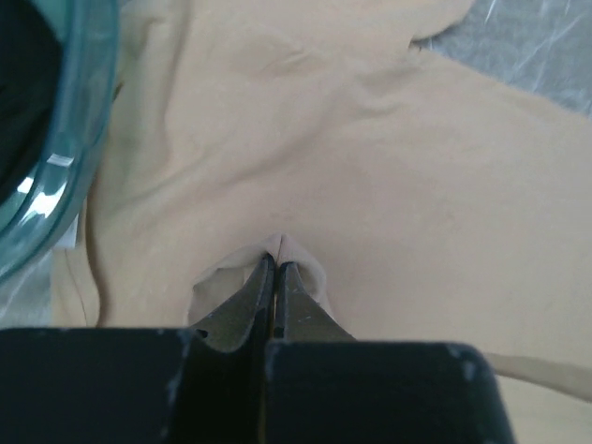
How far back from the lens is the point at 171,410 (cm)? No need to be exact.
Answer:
3 cm
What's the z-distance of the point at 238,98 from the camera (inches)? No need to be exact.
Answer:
11 in
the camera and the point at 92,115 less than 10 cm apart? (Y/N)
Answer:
N
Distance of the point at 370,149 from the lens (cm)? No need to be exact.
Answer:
30 cm
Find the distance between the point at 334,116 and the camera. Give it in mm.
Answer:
289 mm
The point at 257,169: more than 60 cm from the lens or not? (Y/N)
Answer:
N
